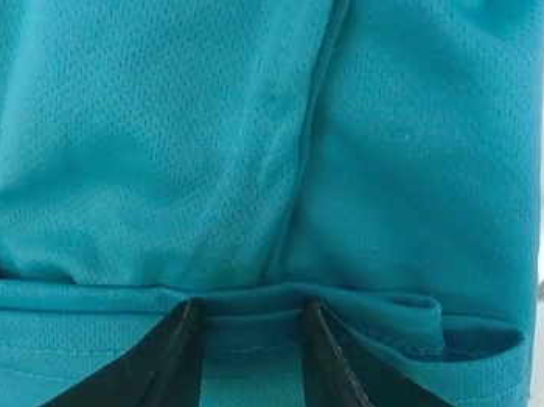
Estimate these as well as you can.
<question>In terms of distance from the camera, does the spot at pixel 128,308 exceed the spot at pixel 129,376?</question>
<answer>Yes.</answer>
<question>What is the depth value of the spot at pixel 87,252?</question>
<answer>144 mm.</answer>
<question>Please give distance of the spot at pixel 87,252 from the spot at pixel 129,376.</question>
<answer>57 mm.</answer>
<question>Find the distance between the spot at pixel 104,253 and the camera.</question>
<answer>143 mm.</answer>
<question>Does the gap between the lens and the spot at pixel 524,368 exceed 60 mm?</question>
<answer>Yes.</answer>
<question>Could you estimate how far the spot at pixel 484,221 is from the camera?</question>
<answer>129 mm.</answer>
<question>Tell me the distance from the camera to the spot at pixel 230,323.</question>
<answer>143 mm.</answer>
